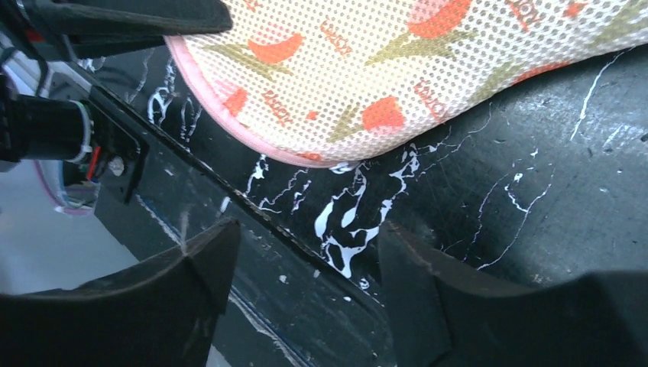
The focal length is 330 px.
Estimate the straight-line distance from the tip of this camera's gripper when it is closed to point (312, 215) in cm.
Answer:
7.5

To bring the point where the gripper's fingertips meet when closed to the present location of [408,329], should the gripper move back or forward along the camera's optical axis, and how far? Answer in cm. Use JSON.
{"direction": "back", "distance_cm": 5.0}

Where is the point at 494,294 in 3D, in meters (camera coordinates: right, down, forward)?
(0.031, 0.020, 0.060)

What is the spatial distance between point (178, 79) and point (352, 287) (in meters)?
0.226

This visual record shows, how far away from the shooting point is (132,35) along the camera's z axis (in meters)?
0.159

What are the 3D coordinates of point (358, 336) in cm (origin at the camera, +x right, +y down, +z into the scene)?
(2.1, 9.6, 21.2)

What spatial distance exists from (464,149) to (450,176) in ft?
0.052

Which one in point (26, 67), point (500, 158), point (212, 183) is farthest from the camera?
point (26, 67)

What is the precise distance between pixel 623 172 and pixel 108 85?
0.420 meters

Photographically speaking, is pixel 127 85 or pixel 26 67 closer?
pixel 127 85

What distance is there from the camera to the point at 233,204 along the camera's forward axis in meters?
0.264

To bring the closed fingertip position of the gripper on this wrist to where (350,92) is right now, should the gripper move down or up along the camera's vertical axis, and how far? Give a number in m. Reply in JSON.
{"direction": "up", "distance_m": 0.063}

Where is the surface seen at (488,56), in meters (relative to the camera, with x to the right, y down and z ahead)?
(0.069, -0.054, 0.138)

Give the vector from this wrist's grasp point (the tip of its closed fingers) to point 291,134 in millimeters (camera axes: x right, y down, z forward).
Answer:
(-9, -44, 19)

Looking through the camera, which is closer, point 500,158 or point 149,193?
point 500,158

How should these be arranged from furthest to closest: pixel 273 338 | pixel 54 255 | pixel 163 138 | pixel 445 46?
pixel 54 255 → pixel 163 138 → pixel 273 338 → pixel 445 46

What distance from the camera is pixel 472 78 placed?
0.466ft

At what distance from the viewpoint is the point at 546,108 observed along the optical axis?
0.156 m

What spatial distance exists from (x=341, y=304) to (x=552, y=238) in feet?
0.416

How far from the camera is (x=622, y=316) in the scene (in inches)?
1.32

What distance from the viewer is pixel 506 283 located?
79 mm

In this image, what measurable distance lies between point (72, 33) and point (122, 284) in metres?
0.129

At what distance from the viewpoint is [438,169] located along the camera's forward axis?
0.597 feet

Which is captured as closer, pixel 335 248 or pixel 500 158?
pixel 500 158

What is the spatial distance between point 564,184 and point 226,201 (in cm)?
22.3

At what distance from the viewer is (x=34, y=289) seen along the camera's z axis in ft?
1.508

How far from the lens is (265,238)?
0.814 ft
